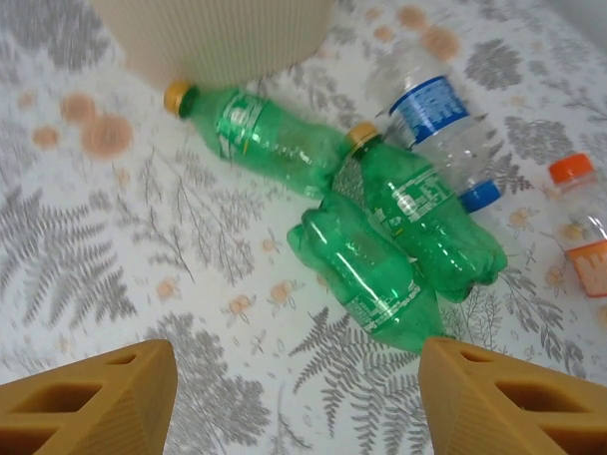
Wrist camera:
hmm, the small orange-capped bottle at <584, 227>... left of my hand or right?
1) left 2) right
2
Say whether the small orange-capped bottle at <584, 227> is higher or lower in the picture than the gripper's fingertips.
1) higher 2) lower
1
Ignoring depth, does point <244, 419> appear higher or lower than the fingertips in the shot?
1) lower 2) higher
1
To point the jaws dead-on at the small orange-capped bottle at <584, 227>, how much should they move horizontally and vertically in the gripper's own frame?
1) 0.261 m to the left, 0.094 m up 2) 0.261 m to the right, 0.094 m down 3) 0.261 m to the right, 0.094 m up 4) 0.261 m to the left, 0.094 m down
2
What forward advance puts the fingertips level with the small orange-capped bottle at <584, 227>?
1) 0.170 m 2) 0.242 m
2
